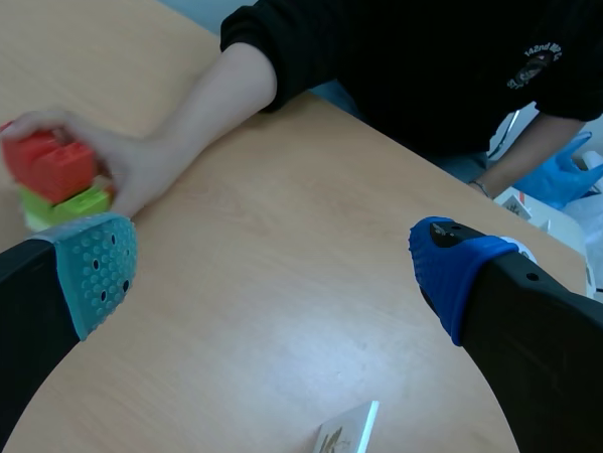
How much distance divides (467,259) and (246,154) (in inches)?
18.30

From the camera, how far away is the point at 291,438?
34.4 cm

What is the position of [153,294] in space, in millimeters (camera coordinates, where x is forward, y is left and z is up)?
(383, 142, -65)

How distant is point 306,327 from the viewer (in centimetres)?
41.0

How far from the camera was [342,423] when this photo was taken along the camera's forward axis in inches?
12.08

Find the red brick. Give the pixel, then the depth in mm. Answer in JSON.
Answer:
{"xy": [48, 163], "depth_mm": 301}

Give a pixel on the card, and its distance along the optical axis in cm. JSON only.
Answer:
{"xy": [344, 436], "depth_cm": 28.6}

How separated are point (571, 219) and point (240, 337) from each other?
1.524m

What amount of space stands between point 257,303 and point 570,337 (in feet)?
1.188

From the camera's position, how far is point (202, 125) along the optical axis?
45.2cm

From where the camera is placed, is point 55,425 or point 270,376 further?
point 270,376

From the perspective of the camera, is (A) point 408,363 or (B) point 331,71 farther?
(B) point 331,71

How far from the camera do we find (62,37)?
555 millimetres

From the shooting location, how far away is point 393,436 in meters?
0.371

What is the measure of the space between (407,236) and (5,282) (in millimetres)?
500

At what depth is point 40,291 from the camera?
88 mm

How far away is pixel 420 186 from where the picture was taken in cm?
61.0

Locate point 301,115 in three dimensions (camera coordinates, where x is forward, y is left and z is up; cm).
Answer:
(61.9, 0.0, 17.5)

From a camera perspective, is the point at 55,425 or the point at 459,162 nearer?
the point at 55,425
